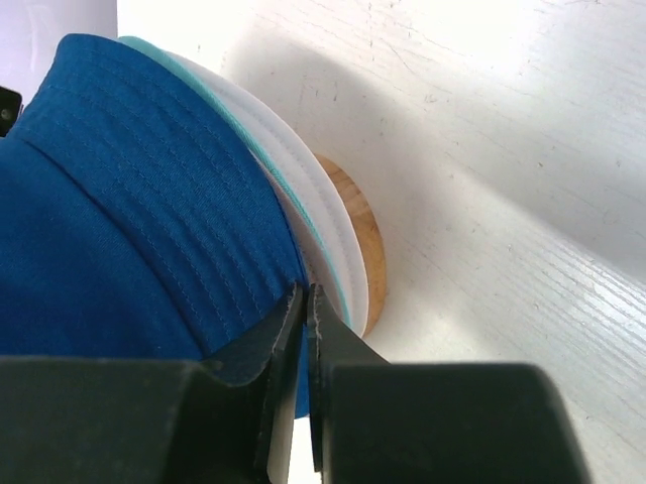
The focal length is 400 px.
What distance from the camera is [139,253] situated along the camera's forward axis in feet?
0.45

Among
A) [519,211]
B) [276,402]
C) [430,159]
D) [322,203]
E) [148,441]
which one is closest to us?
[148,441]

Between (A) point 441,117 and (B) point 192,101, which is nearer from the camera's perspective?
(B) point 192,101

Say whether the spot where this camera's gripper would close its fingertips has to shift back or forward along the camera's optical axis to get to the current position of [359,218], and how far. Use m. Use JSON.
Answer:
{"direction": "forward", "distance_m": 0.092}

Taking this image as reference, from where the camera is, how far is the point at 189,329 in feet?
0.46

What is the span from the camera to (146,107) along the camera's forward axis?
145mm

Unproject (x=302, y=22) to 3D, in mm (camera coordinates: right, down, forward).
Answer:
(-14, -148, 257)

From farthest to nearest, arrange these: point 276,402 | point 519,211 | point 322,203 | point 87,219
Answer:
point 519,211, point 322,203, point 87,219, point 276,402

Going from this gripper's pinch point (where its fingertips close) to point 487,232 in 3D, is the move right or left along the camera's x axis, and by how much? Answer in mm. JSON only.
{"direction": "right", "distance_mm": 88}

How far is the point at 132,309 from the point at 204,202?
4.5cm

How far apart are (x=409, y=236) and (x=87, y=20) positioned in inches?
21.21

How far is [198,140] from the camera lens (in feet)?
0.47

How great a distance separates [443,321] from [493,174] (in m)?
0.09

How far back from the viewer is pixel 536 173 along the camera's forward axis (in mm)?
172

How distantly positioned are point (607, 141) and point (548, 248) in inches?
1.93

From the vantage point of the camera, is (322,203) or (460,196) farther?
(460,196)

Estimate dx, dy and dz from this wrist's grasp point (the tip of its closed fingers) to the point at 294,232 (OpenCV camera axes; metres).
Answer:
(-0.005, -0.023, 0.004)

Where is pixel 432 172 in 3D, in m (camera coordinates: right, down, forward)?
(0.058, -0.040, 0.211)

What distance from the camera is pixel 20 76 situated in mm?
503

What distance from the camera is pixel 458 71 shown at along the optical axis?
0.19m

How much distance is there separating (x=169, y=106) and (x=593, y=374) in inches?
8.25

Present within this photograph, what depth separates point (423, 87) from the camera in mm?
203

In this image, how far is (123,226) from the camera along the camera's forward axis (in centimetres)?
13.8

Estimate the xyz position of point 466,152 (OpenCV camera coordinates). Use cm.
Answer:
(7.1, -4.7, 19.4)

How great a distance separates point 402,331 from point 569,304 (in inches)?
4.05

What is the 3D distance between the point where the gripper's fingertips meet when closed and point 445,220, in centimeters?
10.0

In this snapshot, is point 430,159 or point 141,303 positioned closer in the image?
point 141,303
